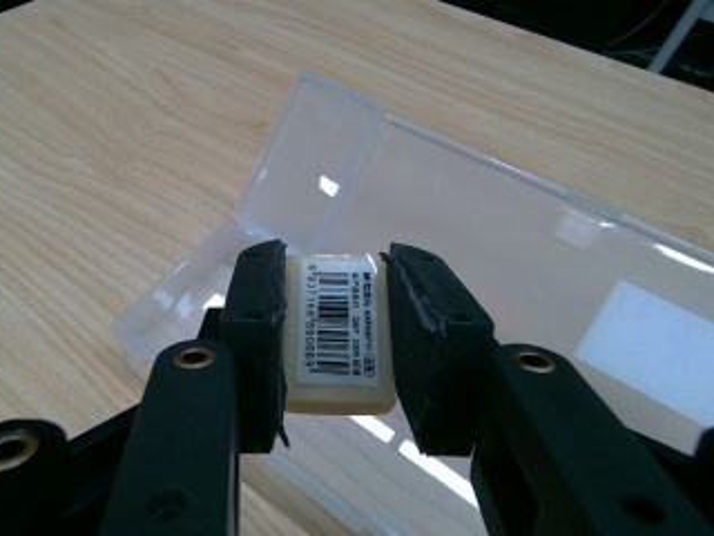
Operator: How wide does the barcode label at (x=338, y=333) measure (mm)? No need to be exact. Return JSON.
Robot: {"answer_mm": 15}
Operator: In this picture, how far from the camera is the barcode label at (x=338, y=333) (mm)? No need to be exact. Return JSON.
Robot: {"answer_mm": 95}
